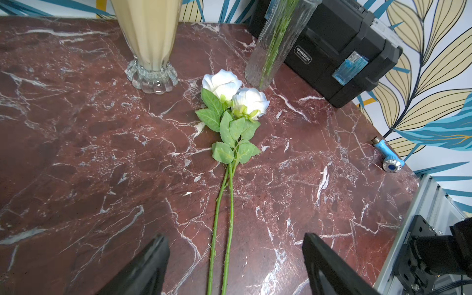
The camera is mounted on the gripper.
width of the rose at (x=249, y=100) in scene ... 7.3 centimeters
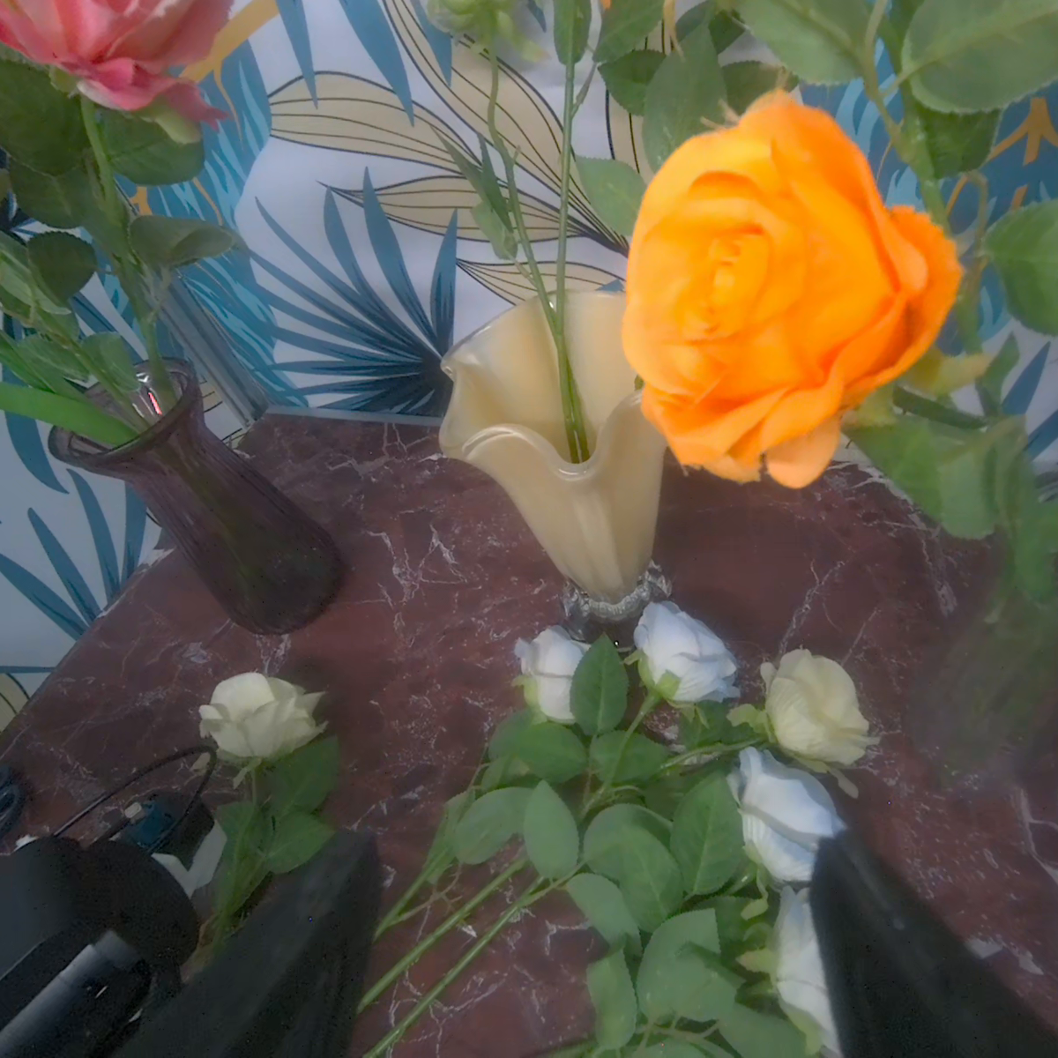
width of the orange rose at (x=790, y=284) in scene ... 5.9 centimeters
